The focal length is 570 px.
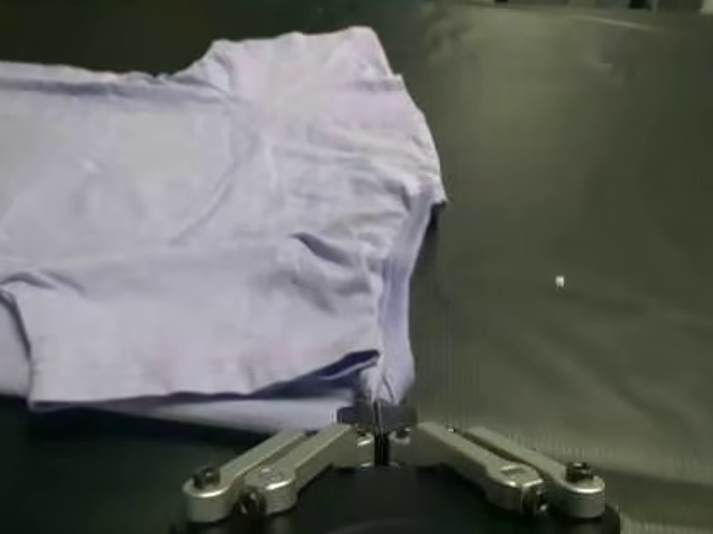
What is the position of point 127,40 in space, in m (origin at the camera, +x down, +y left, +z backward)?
(-0.217, 0.219, -0.538)

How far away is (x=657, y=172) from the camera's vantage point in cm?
38.2

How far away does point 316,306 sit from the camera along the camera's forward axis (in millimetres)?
268

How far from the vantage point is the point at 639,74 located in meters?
0.479

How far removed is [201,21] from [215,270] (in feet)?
1.279

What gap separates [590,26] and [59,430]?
558 mm

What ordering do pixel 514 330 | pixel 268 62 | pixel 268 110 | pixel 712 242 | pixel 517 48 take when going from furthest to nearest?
pixel 517 48
pixel 268 62
pixel 268 110
pixel 712 242
pixel 514 330

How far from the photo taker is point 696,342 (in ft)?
0.918

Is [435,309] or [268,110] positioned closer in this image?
[435,309]

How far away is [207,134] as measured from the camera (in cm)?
37.3

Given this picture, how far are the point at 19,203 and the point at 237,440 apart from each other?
196 millimetres

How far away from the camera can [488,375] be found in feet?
0.876

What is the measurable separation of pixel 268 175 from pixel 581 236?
7.43 inches

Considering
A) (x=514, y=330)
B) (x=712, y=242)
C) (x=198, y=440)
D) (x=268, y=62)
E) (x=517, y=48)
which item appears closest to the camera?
(x=198, y=440)

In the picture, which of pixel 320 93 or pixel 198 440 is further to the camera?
pixel 320 93

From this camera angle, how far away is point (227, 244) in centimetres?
28.9

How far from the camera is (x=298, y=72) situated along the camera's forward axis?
1.439ft

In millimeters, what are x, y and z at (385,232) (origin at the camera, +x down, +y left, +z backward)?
(-18, -15, -301)

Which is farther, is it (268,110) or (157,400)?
(268,110)

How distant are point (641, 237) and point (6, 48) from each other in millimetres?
573

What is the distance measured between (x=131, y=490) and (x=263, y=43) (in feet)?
1.201

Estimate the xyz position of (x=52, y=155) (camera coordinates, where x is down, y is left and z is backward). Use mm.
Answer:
(-72, 197, -363)

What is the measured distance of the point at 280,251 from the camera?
0.929 ft
